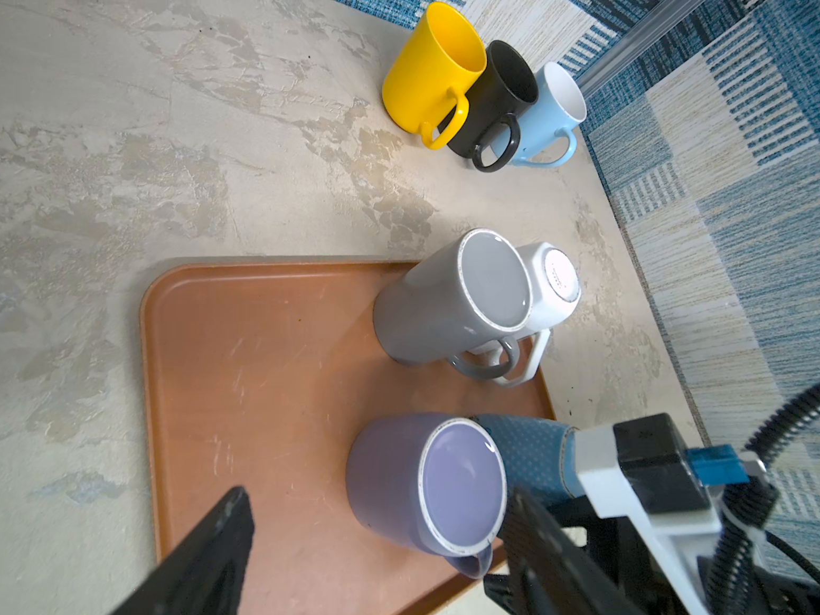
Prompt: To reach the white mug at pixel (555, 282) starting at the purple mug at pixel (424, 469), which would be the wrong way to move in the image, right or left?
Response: Left.

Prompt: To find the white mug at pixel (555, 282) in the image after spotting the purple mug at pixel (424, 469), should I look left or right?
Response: Right.

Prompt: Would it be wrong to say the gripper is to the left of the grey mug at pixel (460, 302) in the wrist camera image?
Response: No.

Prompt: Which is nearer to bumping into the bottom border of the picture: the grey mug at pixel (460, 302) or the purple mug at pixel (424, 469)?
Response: The purple mug.

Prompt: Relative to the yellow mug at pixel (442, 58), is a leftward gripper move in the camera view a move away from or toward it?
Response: Away from.

